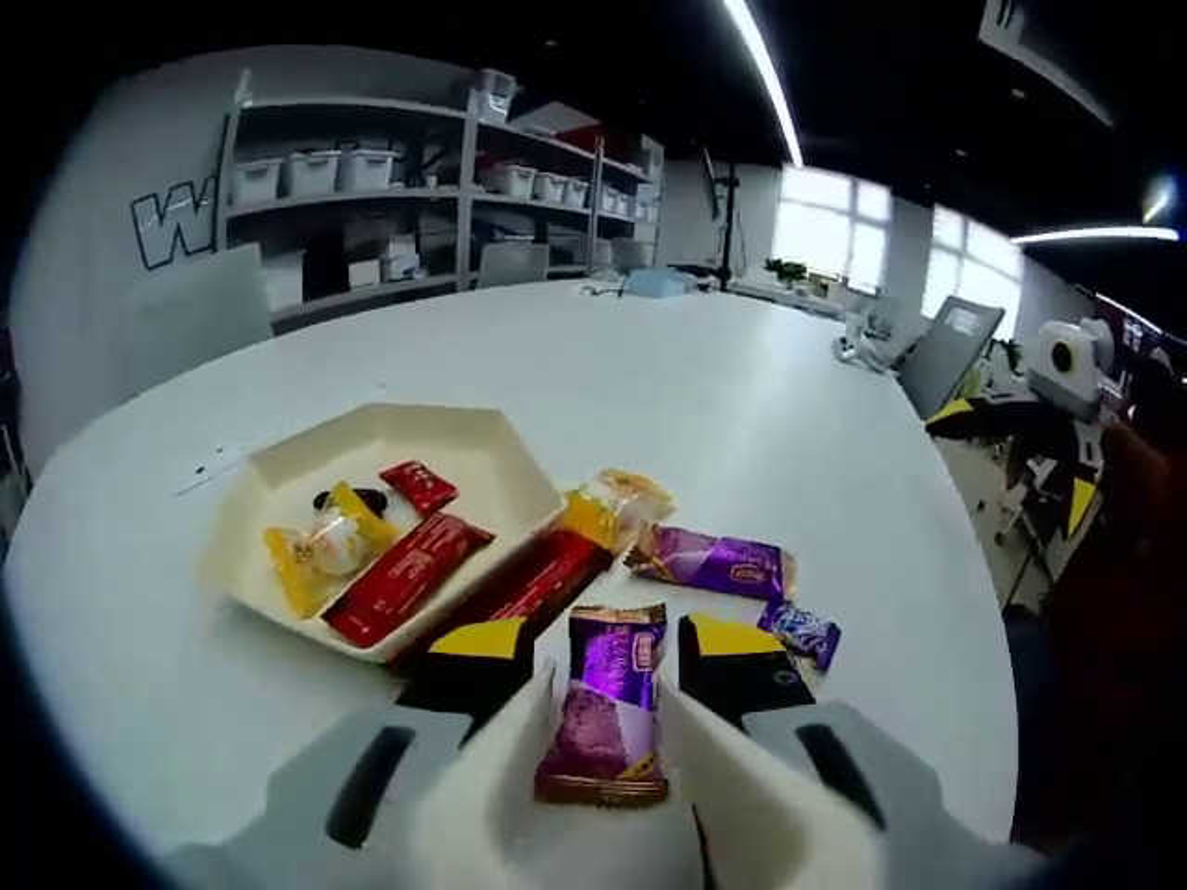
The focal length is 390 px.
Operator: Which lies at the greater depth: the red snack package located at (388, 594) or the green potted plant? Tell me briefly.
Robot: The green potted plant sits farther back.
